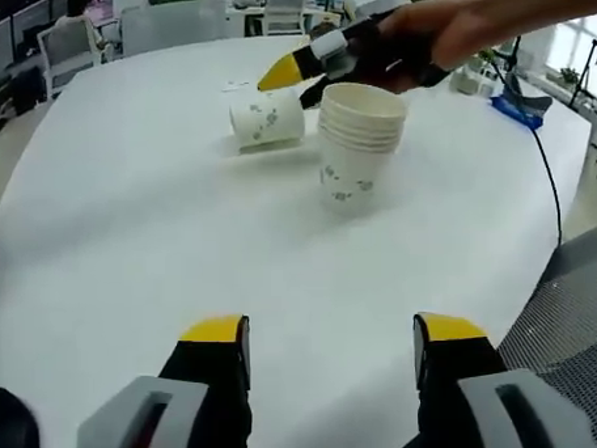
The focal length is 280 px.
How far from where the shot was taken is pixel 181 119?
15.75 inches

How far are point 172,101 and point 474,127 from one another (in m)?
0.615

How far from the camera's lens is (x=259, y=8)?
2.327 m

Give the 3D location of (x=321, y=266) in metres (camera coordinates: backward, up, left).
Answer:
(-0.232, -0.036, -0.019)

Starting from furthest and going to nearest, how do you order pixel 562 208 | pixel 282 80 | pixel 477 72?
pixel 477 72 > pixel 562 208 > pixel 282 80

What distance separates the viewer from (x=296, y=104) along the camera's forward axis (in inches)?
12.61

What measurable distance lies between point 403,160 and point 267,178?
188mm

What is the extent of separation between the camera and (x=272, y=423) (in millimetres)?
143

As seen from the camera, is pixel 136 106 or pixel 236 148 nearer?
pixel 236 148

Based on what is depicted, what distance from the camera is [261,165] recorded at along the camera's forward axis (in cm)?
32.3

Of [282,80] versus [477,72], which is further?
[477,72]

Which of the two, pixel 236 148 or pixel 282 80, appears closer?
pixel 282 80

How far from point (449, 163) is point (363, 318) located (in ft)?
0.941

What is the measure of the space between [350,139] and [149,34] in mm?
1036

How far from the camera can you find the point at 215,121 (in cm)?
40.0

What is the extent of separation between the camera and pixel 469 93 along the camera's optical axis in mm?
645

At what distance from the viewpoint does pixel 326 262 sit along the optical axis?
0.235 m

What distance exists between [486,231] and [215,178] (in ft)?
1.039

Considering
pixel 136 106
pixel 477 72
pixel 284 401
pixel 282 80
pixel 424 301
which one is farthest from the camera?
pixel 477 72

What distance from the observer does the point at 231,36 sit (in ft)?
7.438

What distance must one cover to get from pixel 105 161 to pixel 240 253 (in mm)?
259

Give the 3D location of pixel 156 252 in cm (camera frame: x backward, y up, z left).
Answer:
(-22.8, -2.9, 12.9)

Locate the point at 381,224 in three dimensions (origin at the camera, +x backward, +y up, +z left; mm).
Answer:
(-269, -2, -83)
